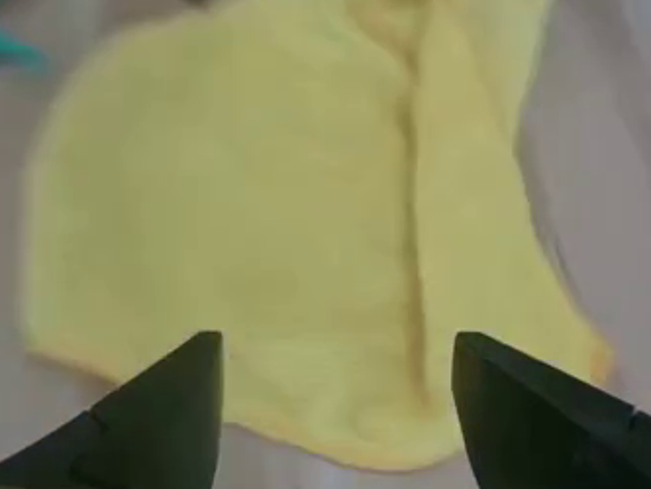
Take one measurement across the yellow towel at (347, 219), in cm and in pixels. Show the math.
Physical span ≈ 22.8 cm
Endpoints: (23, 268), (523, 193)
Span in pixels = √((523 - 23)² + (268 - 193)²) = 506 px
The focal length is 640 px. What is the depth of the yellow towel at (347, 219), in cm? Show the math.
Depth = focal length · physical span / span in pixels = 640 · 22.8 / 506 = 28.8 cm
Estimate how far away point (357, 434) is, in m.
0.246
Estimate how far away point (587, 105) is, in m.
0.345
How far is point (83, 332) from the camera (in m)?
0.239
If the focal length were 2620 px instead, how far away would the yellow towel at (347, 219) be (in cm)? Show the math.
Depth = focal length · physical span / span in pixels = 2620 · 22.8 / 506 = 118.1 cm
